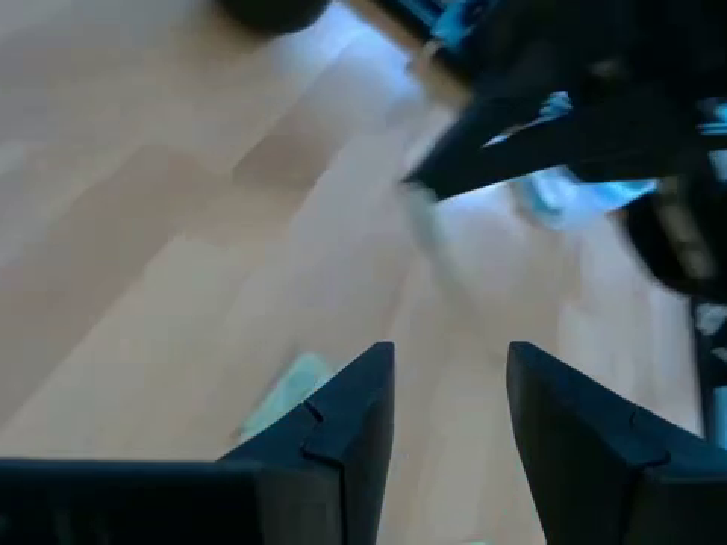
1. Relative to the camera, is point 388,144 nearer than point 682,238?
No.
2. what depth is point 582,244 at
Around 19.3 inches.
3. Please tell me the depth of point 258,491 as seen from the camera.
Around 1.4 inches.
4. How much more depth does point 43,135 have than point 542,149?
Around 4.9 inches.
